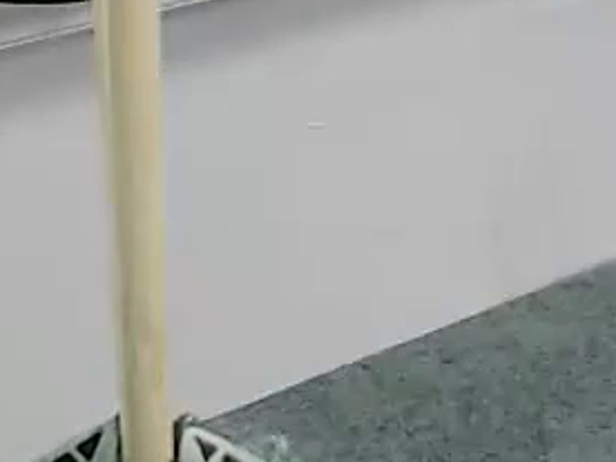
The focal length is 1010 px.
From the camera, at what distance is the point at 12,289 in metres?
0.410

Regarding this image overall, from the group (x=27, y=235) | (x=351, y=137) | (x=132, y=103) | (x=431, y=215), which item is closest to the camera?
(x=132, y=103)

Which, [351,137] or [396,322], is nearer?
[351,137]

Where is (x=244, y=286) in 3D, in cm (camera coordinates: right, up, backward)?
(-3.0, -2.7, -48.1)

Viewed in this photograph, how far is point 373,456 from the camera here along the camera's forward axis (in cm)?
49.9

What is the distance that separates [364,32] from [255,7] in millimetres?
58

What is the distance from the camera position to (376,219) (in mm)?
505

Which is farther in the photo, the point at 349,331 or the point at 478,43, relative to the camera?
the point at 349,331

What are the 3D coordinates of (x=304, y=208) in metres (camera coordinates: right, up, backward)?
(-0.002, 0.010, -0.475)

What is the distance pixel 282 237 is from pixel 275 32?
10.4 centimetres

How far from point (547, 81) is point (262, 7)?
0.577 ft

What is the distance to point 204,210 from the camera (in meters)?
0.444

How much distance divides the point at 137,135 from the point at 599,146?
0.487 m

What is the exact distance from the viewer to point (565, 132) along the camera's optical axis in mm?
545

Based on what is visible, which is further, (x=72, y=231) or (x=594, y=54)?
(x=594, y=54)

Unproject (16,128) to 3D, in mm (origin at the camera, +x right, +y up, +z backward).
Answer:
(-109, 39, -373)

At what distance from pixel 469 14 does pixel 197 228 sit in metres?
0.154

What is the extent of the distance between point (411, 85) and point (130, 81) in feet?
1.221

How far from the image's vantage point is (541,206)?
56.6cm

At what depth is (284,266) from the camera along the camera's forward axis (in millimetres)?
488

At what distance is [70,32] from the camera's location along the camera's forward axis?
1.121 feet

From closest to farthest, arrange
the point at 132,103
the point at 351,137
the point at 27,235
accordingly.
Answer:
the point at 132,103
the point at 27,235
the point at 351,137

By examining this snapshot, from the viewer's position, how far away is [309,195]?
47.2 centimetres
